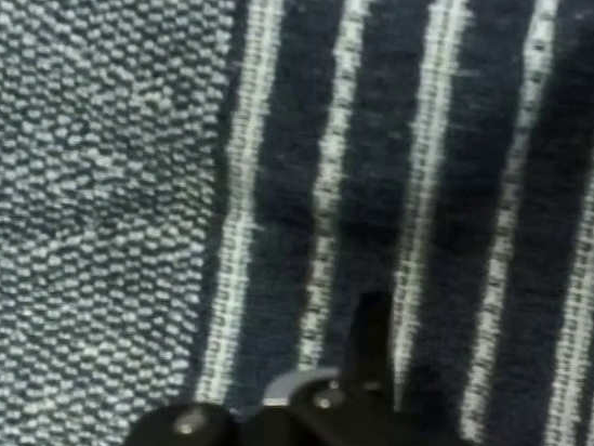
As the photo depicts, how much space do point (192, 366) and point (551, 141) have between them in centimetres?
9.6

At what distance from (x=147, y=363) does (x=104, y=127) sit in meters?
0.05

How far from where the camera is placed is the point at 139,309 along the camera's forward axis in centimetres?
19.1

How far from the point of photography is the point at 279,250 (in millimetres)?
185

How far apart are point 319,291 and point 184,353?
34mm

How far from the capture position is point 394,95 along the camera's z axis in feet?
0.56

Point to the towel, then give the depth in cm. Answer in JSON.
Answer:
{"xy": [10, 200], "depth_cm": 19.4}

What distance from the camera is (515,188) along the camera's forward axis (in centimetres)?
17.2

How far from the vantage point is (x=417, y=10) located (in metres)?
0.17

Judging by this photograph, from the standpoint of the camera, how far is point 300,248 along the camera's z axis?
0.603 ft

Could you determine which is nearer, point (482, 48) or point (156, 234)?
point (482, 48)

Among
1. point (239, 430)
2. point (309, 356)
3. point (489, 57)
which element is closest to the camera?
point (239, 430)

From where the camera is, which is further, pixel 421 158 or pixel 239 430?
pixel 421 158

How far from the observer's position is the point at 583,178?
169 millimetres

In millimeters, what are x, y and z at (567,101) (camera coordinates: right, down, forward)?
(57, -26, 163)

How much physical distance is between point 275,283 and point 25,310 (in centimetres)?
5.6

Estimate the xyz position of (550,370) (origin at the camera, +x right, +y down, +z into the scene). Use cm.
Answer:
(5.7, 3.4, 17.3)

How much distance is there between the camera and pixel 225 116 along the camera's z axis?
181 mm
